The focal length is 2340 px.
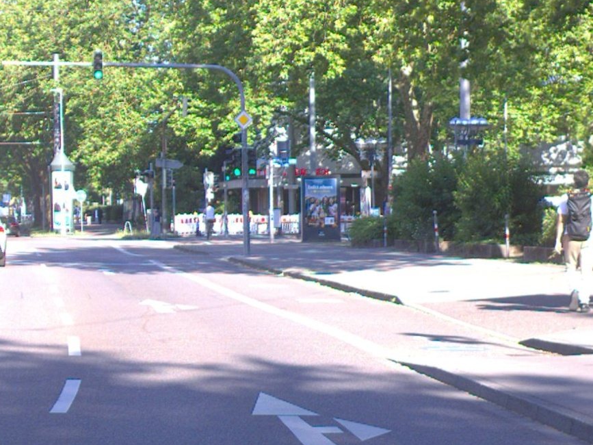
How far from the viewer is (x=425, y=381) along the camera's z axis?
61.5ft

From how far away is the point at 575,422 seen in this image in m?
15.8

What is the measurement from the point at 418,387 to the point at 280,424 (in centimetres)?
325

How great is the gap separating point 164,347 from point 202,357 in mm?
1685

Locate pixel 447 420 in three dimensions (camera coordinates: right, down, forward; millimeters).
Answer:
(1012, 1317, 15656)

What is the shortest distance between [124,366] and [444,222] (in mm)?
43842

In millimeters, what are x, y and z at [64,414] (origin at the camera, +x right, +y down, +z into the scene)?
(-1534, 1261, 15507)

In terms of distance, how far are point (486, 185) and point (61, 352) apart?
37.0 metres

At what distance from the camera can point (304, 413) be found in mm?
15904

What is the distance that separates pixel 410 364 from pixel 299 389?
2.83 m

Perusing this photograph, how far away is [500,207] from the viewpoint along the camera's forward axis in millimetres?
57042

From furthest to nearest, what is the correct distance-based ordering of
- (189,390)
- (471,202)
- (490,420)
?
(471,202) → (189,390) → (490,420)

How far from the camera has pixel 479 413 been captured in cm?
1618

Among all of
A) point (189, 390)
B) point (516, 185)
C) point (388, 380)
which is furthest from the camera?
point (516, 185)

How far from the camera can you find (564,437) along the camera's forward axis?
1467 cm

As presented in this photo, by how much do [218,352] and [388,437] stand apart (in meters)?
7.24

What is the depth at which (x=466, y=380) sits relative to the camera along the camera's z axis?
62.5 feet

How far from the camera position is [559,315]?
90.9 feet

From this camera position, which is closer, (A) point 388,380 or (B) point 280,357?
(A) point 388,380

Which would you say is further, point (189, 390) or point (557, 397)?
point (189, 390)

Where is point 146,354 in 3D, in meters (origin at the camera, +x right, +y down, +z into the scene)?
(-1.36, 1.19, 21.22)

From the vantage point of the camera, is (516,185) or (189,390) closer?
(189,390)

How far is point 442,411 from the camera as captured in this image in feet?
53.5
